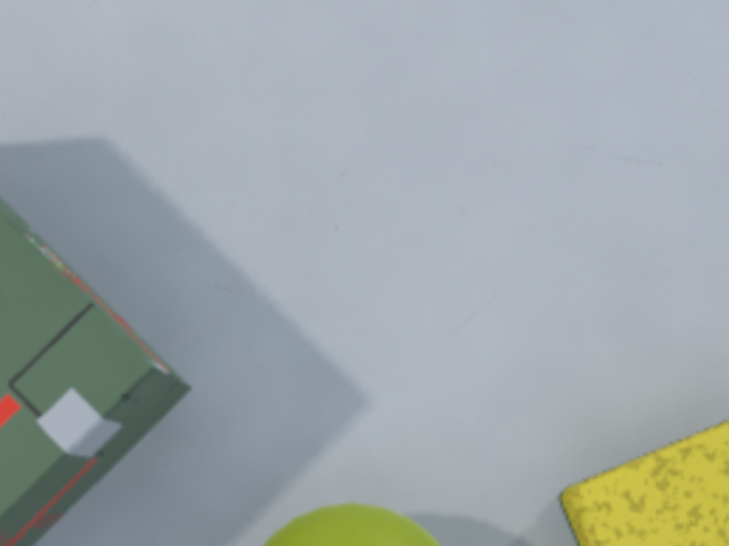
1. Which is closer to where the photo was taken from, the spot at pixel x=77, y=446 or the spot at pixel x=159, y=167? Use a full sentence.
Of the spot at pixel x=77, y=446 and the spot at pixel x=159, y=167, nearest the camera position is the spot at pixel x=77, y=446.
2. Compute the norm of the vector from the spot at pixel x=77, y=446 to the spot at pixel x=159, y=167. A rough figure will do. Use a full sentence.
In the real scene, the spot at pixel x=77, y=446 and the spot at pixel x=159, y=167 are separated by 11 cm, point to point.
3. i need the depth for the spot at pixel x=648, y=460
A rough figure will do. Use a full sentence.
The spot at pixel x=648, y=460 lies at roughly 39 cm from the camera.
4. I need the actual distance from the spot at pixel x=26, y=173 to the spot at pixel x=288, y=440, not the on-screen one. A rough figure will do. Use a full sentence.
The spot at pixel x=26, y=173 and the spot at pixel x=288, y=440 are 11 cm apart.
